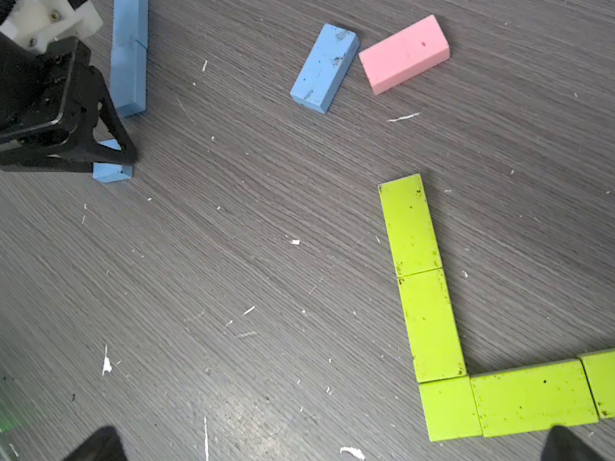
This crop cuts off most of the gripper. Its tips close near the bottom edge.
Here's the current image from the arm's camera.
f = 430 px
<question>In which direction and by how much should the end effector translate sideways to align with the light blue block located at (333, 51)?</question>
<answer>10 mm to the left</answer>
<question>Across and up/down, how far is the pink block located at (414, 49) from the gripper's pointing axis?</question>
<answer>49 mm to the right, 42 mm up</answer>
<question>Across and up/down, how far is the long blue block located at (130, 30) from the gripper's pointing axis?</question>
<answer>203 mm to the left, 43 mm up</answer>
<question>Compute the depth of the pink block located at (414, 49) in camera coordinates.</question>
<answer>approximately 308 mm</answer>
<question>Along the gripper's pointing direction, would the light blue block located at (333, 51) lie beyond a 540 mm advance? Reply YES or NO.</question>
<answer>NO</answer>
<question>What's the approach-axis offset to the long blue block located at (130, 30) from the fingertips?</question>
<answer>approximately 361 mm</answer>
